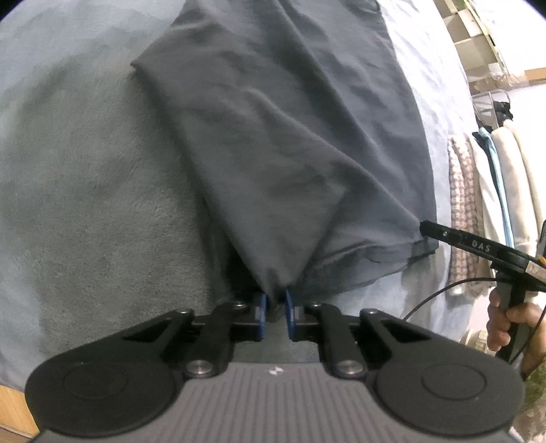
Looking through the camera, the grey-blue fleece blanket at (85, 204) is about eleven centimetres away.
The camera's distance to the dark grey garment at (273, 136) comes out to fourteen centimetres.
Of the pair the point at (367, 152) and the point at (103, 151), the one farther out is the point at (367, 152).
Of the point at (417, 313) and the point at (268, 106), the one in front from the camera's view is the point at (268, 106).
